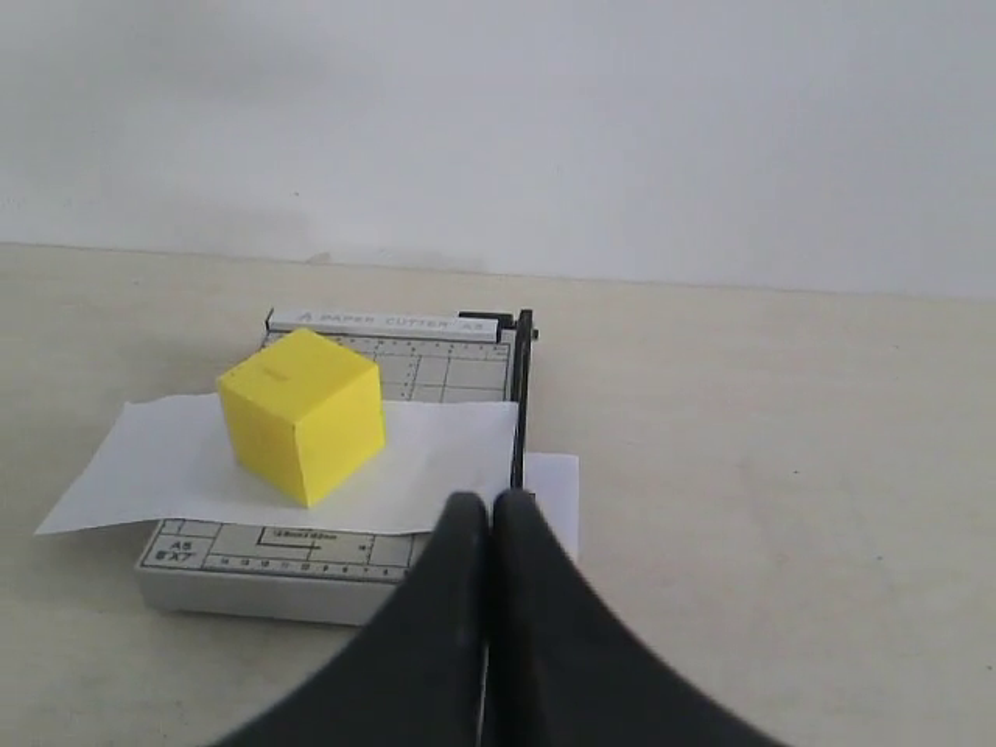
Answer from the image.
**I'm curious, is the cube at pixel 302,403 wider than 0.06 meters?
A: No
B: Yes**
B: Yes

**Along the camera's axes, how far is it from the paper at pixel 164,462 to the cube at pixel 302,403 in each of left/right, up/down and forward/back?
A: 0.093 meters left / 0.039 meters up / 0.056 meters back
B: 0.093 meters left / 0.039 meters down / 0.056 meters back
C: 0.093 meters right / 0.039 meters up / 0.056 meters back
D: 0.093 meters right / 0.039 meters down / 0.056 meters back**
C: 0.093 meters right / 0.039 meters up / 0.056 meters back

